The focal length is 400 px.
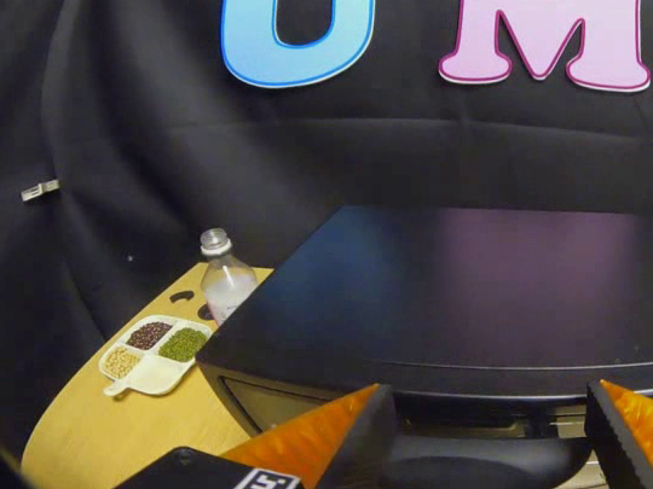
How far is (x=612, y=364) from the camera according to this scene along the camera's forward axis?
130 millimetres

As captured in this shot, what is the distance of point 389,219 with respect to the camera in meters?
0.325

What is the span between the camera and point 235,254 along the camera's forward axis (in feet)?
2.777

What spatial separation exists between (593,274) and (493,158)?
44.7 cm

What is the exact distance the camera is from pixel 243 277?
383mm

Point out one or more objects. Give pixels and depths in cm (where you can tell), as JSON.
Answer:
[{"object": "toaster oven", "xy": [497, 298], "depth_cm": 19.6}, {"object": "white divided dish", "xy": [155, 354]}, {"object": "clear plastic bottle", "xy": [225, 274]}]

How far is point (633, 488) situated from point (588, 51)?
2.158ft

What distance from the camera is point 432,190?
650 millimetres

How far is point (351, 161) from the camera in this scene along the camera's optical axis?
678 mm

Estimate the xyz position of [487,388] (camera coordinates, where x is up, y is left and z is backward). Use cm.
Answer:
(-6.8, -6.0, -14.1)

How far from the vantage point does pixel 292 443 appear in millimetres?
108

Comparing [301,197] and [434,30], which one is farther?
[301,197]

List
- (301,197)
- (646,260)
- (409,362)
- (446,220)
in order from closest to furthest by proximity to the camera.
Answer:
(409,362) < (646,260) < (446,220) < (301,197)

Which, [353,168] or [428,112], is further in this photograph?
[353,168]

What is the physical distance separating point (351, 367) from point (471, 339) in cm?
5.8

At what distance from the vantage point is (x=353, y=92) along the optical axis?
0.623 m

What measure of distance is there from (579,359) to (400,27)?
2.017 ft

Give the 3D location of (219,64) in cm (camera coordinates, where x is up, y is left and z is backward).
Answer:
(37.4, 24.2, -67.8)
